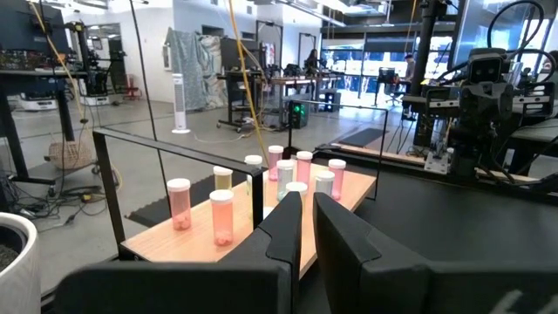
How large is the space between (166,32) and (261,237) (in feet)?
19.45

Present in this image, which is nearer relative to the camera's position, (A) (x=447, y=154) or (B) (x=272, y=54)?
(A) (x=447, y=154)

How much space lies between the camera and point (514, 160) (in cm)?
98.0

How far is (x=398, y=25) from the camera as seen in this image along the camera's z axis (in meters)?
4.48

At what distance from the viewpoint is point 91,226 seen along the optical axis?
1.90 m

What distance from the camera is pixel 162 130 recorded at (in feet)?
14.45

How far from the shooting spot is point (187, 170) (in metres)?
2.95

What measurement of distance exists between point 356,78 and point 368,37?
69.8 centimetres

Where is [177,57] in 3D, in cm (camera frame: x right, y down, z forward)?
(-185.4, -183.7, 502.4)

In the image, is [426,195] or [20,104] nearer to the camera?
[426,195]

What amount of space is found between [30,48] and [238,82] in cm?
305.1

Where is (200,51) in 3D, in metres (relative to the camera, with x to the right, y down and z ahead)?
(-1.530, -2.038, 5.308)

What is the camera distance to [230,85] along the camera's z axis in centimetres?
474.9

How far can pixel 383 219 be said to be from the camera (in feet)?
1.60

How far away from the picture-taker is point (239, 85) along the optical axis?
16.217 ft

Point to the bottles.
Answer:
(221,216)

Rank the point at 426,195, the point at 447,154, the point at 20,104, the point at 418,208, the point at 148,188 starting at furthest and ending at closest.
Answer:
the point at 20,104 > the point at 148,188 > the point at 447,154 > the point at 426,195 > the point at 418,208

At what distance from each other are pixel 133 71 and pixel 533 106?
586.1 centimetres
